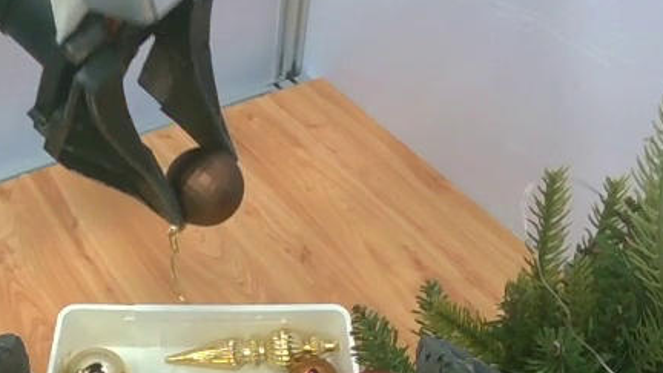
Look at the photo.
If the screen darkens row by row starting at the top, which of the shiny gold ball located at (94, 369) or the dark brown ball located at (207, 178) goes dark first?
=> The dark brown ball.
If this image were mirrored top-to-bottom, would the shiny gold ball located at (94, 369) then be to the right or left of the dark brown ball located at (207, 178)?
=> Left.
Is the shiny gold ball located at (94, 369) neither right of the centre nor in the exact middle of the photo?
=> Yes.
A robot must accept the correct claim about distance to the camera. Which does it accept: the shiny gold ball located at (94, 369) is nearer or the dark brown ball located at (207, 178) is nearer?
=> The dark brown ball is nearer.
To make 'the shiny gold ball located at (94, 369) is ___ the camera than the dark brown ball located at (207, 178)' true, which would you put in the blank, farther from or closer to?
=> Farther from.
